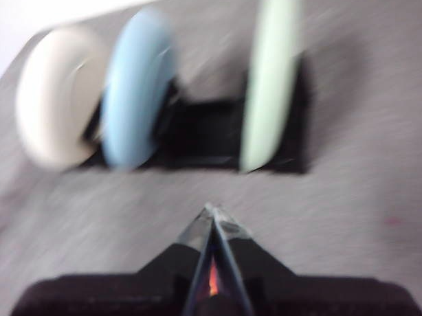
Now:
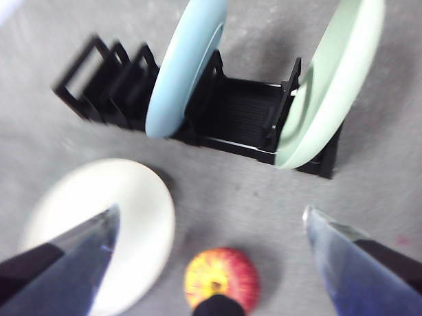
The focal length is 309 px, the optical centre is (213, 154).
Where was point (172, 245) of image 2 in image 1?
hidden
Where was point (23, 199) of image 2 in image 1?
[13, 259]
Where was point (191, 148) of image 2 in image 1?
[168, 175]
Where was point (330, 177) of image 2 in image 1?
[303, 173]
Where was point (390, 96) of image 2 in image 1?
[347, 86]
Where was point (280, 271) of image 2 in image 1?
hidden
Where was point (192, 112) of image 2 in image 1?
[160, 137]
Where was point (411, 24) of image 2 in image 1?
[354, 19]
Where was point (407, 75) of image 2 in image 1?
[359, 64]
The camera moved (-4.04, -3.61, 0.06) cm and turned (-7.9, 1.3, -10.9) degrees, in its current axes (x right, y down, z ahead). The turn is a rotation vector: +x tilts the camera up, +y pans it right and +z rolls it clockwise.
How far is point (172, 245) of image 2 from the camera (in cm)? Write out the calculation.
Match in image 1: hidden, so can't triangulate
Estimated depth ~ 37.8 cm
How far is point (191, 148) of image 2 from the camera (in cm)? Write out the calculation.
Match in image 1: (168, 175)
Lens distortion: small
Without the rotation = (168, 175) rotated by (7.9, -1.3, 10.9) degrees = (162, 123)
Disparity in x = 162 - 191 = -29 px
Pixels from centre = 162 - 213 = -51 px
Depth = (focal length * move right - pixels from centre * move ahead) / disparity = (309 * (-4.04) - (-51) * 0.06) / (-29) = (-1248.36 - (-3.06)) / (-29) = -1245.3 / (-29) = 42.9 cm
